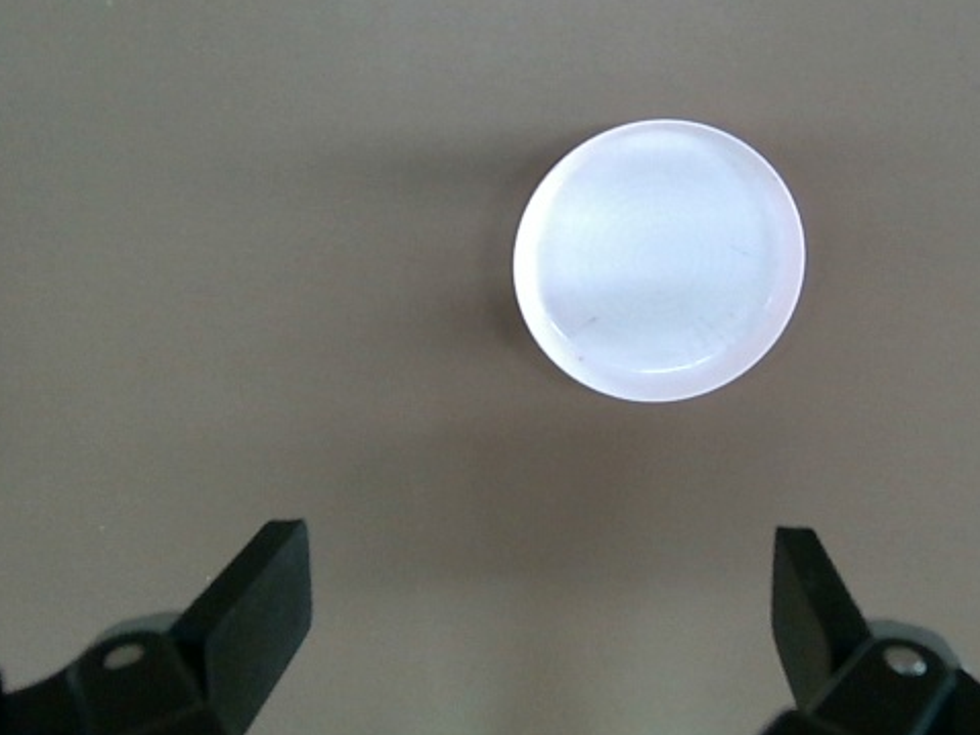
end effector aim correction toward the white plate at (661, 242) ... 5.4 centimeters to the right, 2.8 centimeters up
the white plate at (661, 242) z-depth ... 51.5 centimeters
